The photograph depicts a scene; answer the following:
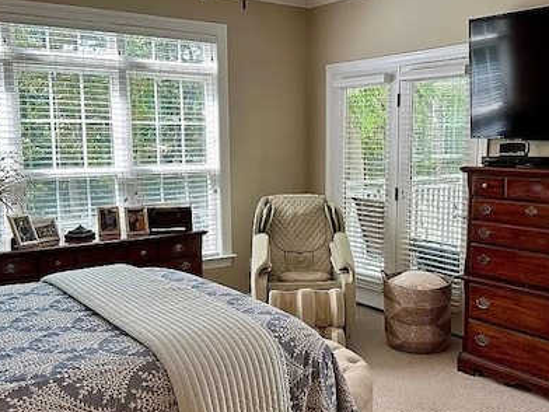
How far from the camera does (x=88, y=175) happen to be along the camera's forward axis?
4715 millimetres

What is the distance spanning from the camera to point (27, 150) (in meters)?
4.45

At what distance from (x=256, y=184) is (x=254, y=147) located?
34 centimetres

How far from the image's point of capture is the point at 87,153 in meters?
4.69

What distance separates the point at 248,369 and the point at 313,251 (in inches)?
114

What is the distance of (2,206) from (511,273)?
3.51 metres

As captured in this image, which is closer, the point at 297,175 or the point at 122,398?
the point at 122,398

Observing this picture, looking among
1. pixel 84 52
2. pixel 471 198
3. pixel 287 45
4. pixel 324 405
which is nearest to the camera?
pixel 324 405

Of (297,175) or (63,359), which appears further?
(297,175)

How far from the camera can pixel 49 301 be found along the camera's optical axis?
2.63m

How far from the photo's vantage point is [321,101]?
574 cm

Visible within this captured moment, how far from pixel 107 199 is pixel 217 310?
2817 mm

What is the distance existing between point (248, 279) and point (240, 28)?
2249mm

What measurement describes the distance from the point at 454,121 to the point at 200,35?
2219 mm

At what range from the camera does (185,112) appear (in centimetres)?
515

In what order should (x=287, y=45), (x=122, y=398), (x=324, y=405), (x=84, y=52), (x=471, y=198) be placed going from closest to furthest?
(x=122, y=398) < (x=324, y=405) < (x=471, y=198) < (x=84, y=52) < (x=287, y=45)

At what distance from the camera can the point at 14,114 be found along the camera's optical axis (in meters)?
4.38

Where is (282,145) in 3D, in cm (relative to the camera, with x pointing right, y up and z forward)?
(8, 58, 574)

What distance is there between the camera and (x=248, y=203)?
5547mm

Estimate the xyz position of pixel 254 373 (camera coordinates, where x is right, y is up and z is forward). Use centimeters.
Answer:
(-7, -55, 197)

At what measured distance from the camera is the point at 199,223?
5323 mm

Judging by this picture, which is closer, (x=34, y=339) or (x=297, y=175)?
(x=34, y=339)

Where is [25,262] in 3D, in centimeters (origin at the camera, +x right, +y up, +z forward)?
(-160, -37, 392)
